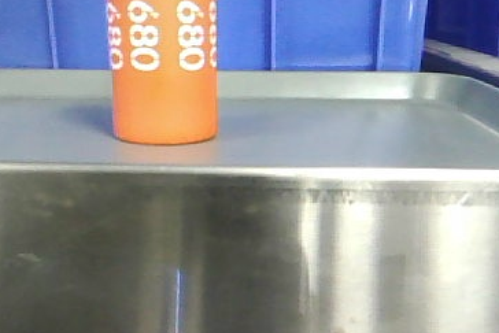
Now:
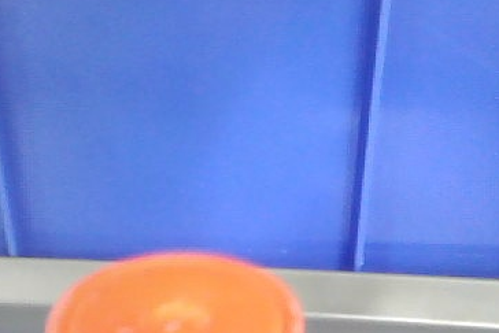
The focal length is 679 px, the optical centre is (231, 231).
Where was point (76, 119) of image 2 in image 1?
out of view
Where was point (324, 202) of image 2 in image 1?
[250, 29]
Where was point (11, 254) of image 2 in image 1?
[55, 67]
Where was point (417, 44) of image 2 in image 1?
out of view
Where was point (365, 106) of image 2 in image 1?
out of view
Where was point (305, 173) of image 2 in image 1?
[237, 9]
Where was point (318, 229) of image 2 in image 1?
[247, 49]
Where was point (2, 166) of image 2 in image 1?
[51, 7]
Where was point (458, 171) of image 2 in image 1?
[329, 4]
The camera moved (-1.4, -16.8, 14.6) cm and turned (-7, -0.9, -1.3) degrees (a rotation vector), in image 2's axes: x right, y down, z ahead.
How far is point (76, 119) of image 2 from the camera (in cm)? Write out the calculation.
In image 1: out of view, so can't triangulate
Depth by eye ~ 25.2 cm
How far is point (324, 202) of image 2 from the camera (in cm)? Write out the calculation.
In image 1: (250, 29)
Lens distortion: small
Corrected for the turn = (250, 29) rotated by (7, 0.9, 1.3) degrees = (268, -65)
Parallax in y = -65 - 202 = -267 px
Pixels from centre = -65 - 231 = -296 px
Depth = (focal length * move down - pixels from centre * move ahead) / parallax = (679 * (-16.8) - (-296) * 14.6) / (-267) = (-11407.2 - (-4321.6)) / (-267) = -7085.6 / (-267) = 26.5 cm
